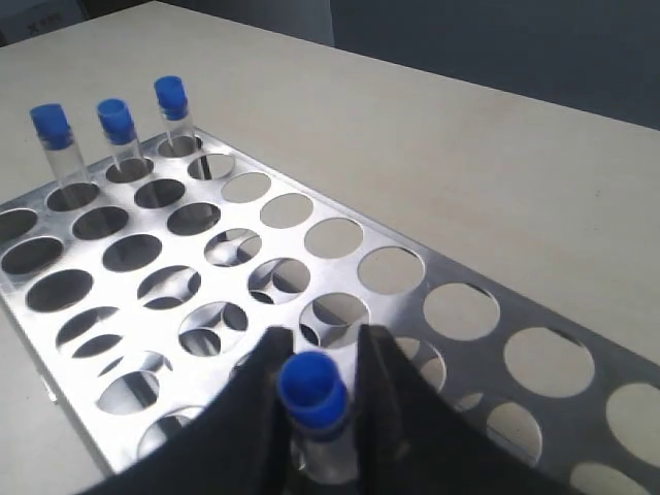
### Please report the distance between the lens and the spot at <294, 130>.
About 424 millimeters.

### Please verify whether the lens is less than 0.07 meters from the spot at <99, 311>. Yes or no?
No.

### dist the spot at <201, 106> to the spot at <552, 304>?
About 356 millimeters.

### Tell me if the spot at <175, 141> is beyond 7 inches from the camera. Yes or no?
Yes.

